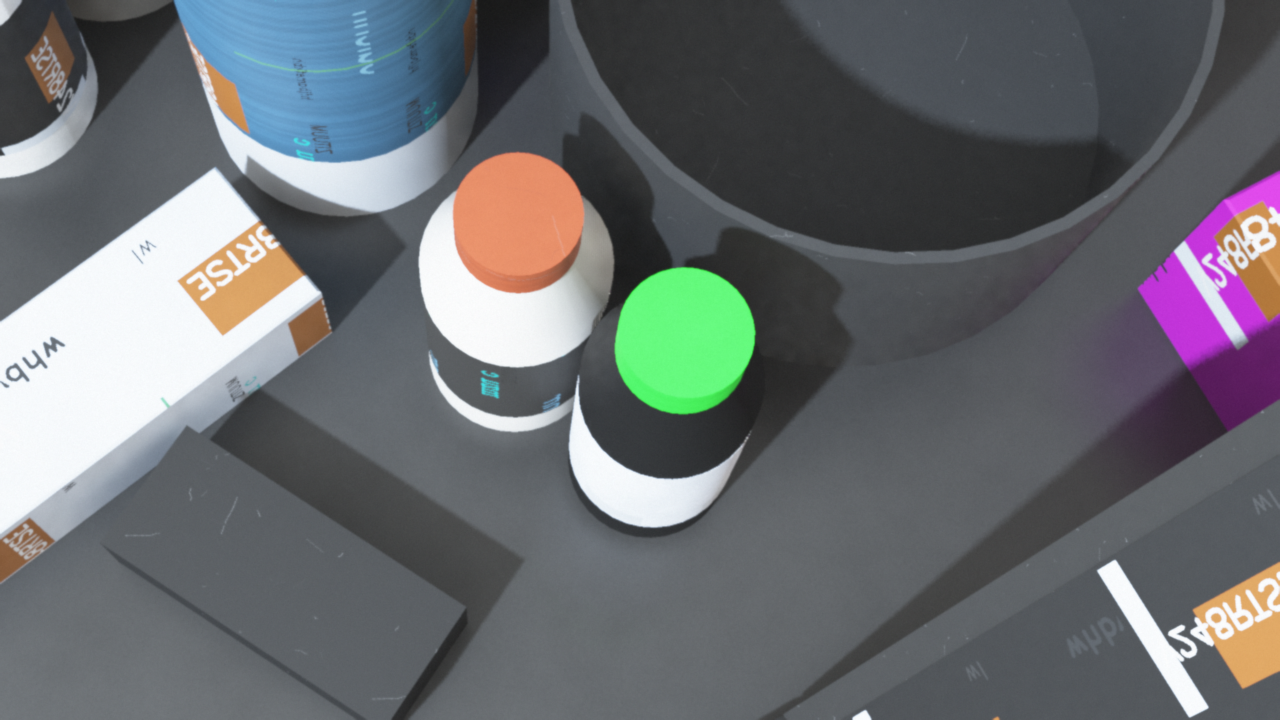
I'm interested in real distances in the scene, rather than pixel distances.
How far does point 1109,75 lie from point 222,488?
0.28 meters

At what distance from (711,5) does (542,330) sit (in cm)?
15.5

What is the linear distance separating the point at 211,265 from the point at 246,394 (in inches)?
1.68

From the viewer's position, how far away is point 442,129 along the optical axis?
1.763 feet

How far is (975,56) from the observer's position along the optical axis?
586mm

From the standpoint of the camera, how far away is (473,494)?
54.2cm

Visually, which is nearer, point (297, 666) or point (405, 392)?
point (297, 666)

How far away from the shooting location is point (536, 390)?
510 millimetres

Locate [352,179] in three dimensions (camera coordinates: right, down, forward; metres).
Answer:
(-0.078, -0.049, 0.537)

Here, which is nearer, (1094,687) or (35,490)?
(1094,687)

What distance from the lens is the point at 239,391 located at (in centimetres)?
53.6

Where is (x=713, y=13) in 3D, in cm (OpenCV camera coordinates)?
(2.2, -10.2, 58.4)

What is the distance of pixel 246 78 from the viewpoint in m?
0.48

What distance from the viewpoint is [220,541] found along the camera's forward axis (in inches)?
19.97

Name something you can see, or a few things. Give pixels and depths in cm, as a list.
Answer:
- block (286,580): 50.6 cm

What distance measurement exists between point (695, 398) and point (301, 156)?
0.488ft

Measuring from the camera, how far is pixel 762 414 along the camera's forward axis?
1.818ft

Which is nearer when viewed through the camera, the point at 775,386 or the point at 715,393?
the point at 715,393
